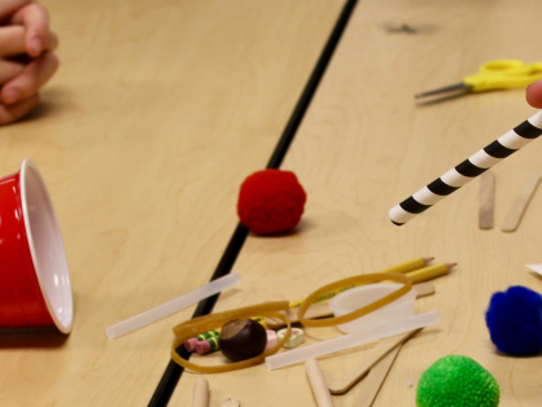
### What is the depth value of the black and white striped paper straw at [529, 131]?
Roughly 587 mm.

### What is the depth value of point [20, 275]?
Roughly 651 mm.

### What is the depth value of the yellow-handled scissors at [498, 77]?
Roughly 1015 mm.

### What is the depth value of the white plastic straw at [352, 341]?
Roughly 669 mm.

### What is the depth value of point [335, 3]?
Roughly 1264 mm.

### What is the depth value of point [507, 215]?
Roughly 796 mm.

